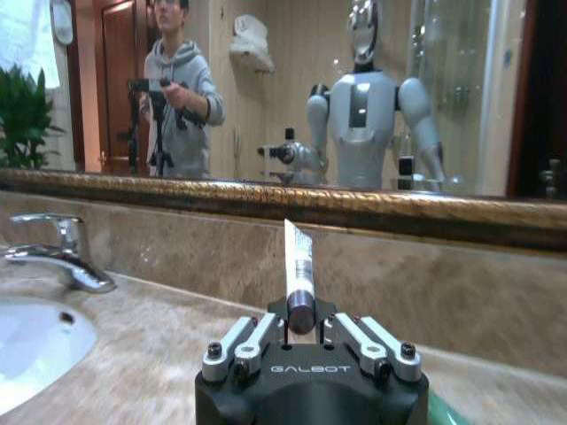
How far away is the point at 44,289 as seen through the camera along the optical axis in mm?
607

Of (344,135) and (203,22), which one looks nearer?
(344,135)

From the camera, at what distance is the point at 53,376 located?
1.251 feet

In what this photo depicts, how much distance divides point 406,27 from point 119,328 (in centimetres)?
233.9

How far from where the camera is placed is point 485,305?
1.313 ft

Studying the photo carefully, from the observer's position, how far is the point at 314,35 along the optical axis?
2.583 metres

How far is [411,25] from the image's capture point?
82.15 inches

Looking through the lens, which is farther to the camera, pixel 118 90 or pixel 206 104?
pixel 118 90

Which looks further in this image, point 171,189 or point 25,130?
point 25,130

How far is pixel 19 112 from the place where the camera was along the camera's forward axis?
3.324 ft

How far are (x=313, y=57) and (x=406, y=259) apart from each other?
8.031 feet

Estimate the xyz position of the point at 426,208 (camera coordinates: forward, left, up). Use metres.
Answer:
(0.408, -0.197, 0.013)

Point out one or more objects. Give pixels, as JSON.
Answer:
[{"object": "tube", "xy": [296, 266]}]

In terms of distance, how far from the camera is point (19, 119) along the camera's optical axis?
3.316 ft

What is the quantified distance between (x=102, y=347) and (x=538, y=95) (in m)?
1.541

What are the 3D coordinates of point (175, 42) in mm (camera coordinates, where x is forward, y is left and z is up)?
(1520, 591, 712)

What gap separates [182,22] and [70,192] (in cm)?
109.5

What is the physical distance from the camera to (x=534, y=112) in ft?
3.762
